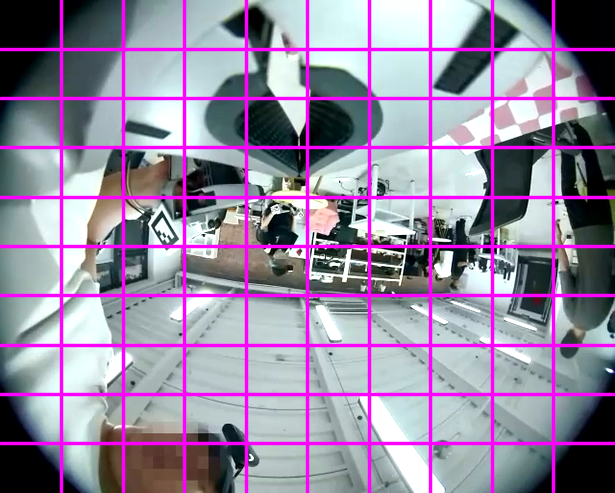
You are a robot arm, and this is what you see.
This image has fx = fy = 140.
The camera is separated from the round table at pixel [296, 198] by 1.4 m.
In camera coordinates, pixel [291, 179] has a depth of 1.4 m.
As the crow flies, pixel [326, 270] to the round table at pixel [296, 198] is 2.9 m.
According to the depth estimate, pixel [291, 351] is 2.1 m from the camera.
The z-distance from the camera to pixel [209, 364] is 1.4 m.
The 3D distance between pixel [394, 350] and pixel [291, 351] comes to 2.0 m.
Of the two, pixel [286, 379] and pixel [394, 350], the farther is pixel [394, 350].
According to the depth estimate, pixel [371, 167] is 1.7 m from the camera.
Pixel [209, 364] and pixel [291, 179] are 2.6 m apart.
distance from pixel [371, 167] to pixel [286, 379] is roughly 3.1 m
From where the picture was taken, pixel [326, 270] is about 4.0 m away.
